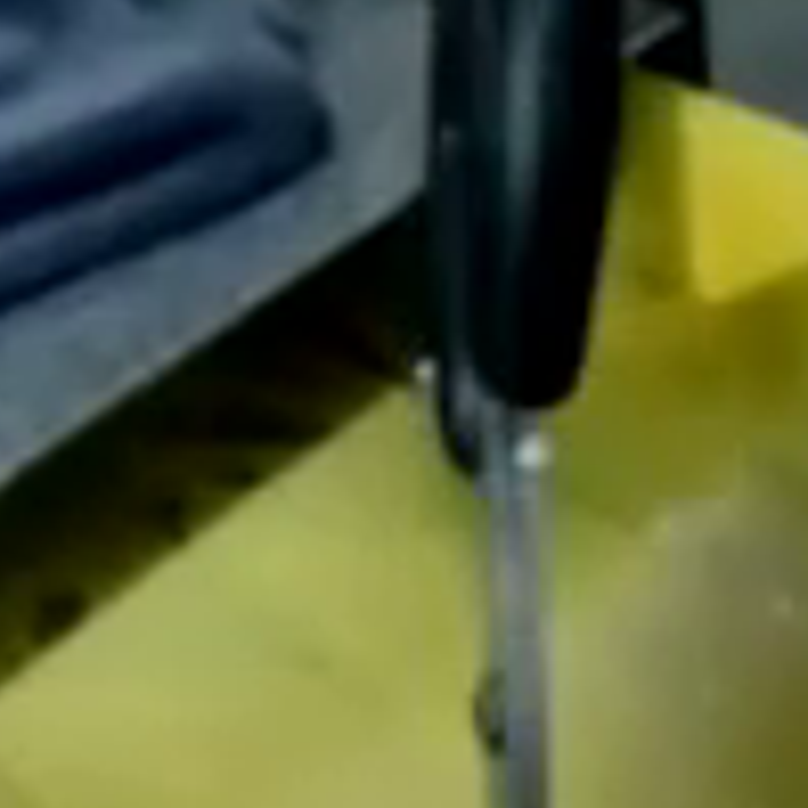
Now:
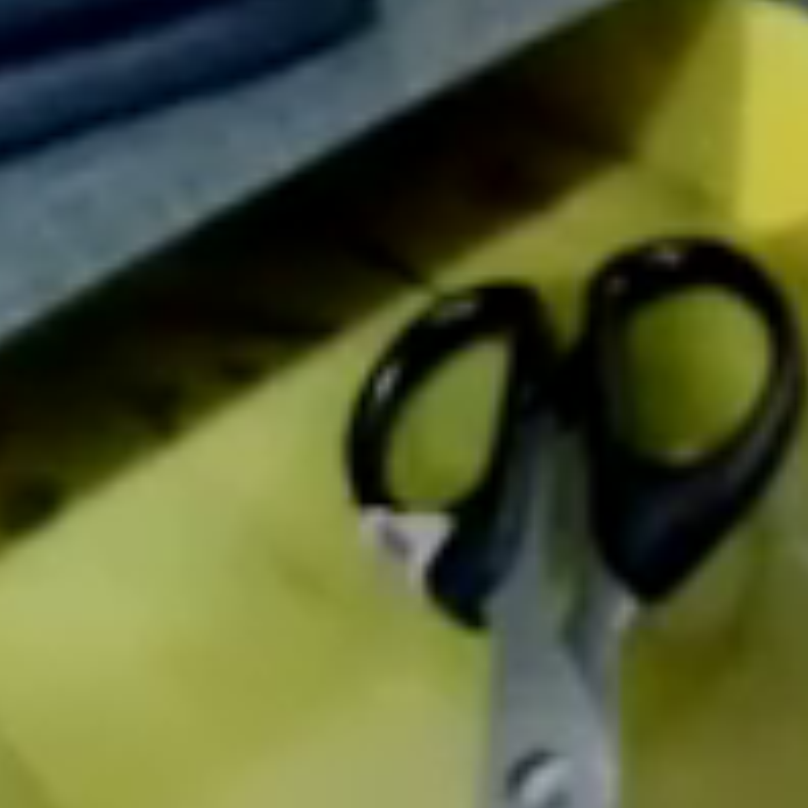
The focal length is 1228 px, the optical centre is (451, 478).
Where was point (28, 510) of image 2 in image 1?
[56, 619]
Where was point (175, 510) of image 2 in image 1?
[191, 607]
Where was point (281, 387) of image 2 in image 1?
[280, 487]
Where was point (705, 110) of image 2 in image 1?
[651, 198]
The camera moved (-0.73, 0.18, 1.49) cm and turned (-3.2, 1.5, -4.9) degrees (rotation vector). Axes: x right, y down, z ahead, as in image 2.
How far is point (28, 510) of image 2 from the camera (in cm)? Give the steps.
In image 1: (56, 619)
Lens distortion: too large to triangulate
Depth by eye ≈ 18.3 cm
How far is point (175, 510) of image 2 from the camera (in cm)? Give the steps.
In image 1: (191, 607)
Lens distortion: small
Without the rotation = (191, 607) rotated by (3.2, -1.5, 4.9) degrees = (151, 515)
Shift in x = 151 − 175 = -24 px
Pixels from centre = 151 − 451 = -300 px
Depth = (focal length × move right − pixels from centre × move ahead) / shift = (1228 × (-0.73) − (-300) × 1.49) / (-24) = (-896.44 − (-447)) / (-24) = -449.44 / (-24) = 18.7 cm
